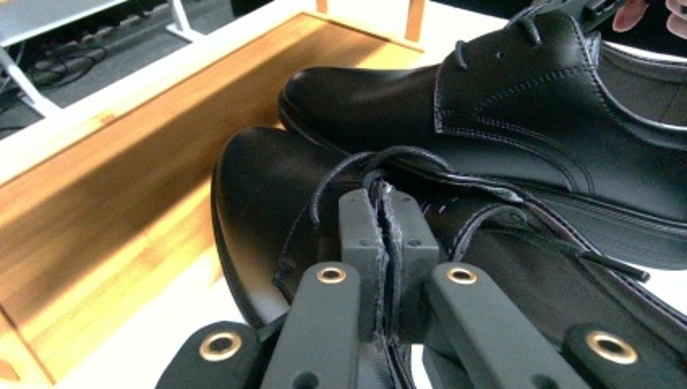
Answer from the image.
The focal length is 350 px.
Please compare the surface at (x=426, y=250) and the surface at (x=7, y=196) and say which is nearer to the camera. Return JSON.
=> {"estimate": "surface at (x=426, y=250)"}
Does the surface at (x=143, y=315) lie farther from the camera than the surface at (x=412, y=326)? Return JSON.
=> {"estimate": true}
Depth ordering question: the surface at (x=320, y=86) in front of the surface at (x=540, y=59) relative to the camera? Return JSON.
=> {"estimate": false}
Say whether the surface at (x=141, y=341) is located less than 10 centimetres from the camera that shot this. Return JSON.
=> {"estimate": false}
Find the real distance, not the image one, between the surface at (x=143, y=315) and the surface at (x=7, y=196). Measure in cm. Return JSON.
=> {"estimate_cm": 17.6}
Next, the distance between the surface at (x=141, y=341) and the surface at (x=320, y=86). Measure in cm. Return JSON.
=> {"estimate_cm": 19.7}
